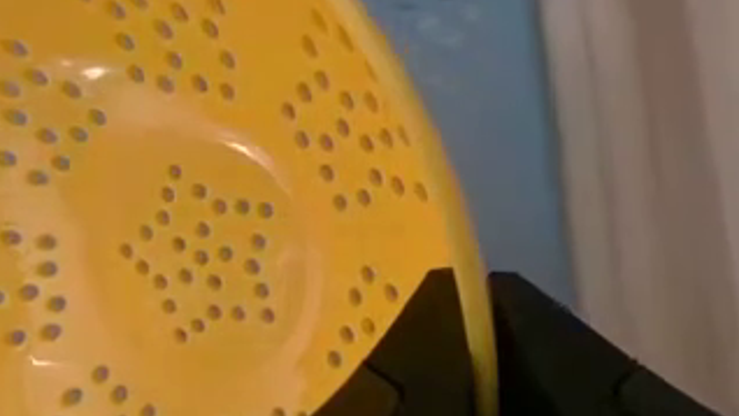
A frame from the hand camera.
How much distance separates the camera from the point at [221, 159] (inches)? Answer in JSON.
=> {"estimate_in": 6.3}
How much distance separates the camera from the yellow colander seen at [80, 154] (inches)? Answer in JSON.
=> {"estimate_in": 6.5}
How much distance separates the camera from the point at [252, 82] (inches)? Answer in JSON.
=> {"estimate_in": 5.7}
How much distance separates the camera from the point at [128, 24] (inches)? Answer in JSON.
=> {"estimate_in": 5.7}
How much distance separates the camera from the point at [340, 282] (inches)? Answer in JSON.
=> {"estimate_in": 5.9}
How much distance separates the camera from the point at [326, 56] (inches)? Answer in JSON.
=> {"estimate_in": 4.9}
